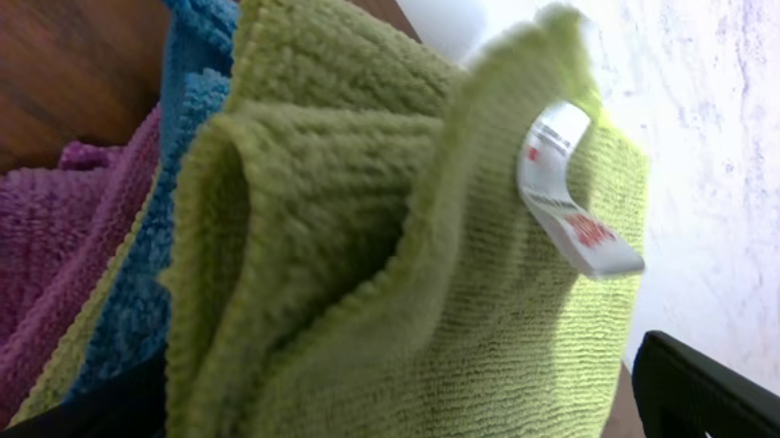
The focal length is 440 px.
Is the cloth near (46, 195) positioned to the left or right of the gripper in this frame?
Left.
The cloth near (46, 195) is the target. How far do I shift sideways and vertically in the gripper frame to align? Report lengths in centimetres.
Left by 9.4 cm; up by 2.6 cm.
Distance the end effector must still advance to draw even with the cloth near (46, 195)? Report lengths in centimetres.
2.5 cm.
